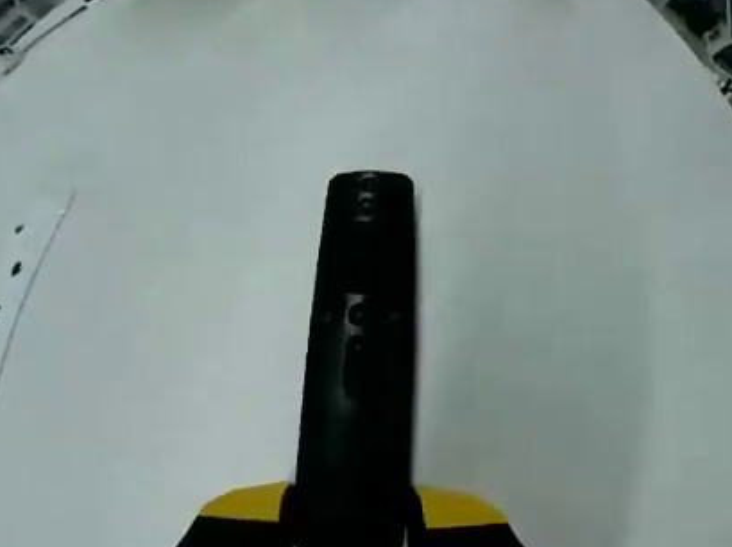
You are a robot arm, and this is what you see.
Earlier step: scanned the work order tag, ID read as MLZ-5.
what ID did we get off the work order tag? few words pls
MLZ-5
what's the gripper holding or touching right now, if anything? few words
a long black remote-like object
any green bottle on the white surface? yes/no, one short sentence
No, there's no green bottle on the white surface.
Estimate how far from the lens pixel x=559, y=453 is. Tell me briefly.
Roughly 126 mm.
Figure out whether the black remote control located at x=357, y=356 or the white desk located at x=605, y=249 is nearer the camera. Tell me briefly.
The closer one is the black remote control.
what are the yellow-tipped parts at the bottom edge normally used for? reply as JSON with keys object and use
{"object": "gripper fingers", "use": "grasping and holding items"}
